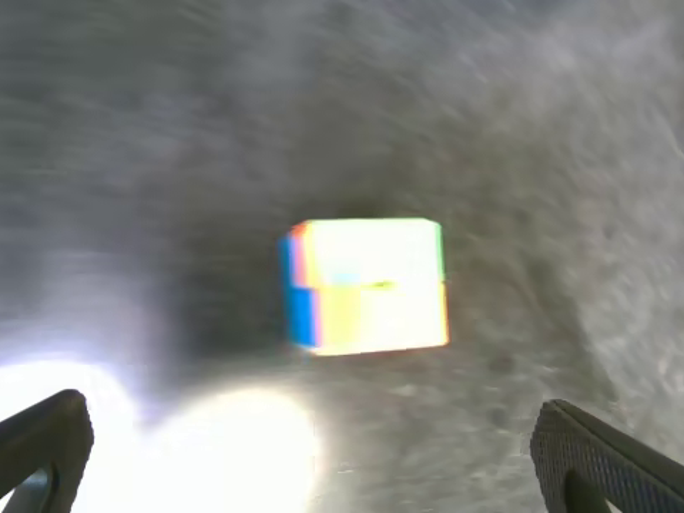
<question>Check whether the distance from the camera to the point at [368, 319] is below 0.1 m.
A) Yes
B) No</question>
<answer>B</answer>
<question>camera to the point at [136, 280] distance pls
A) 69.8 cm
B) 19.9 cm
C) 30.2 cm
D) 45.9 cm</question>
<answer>B</answer>
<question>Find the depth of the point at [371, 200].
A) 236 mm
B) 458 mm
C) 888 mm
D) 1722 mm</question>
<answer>A</answer>
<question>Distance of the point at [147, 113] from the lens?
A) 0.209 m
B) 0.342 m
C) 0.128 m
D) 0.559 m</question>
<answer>A</answer>
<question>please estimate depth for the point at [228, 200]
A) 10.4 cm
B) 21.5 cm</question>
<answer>B</answer>
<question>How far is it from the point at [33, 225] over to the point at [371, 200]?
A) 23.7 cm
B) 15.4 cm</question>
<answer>B</answer>
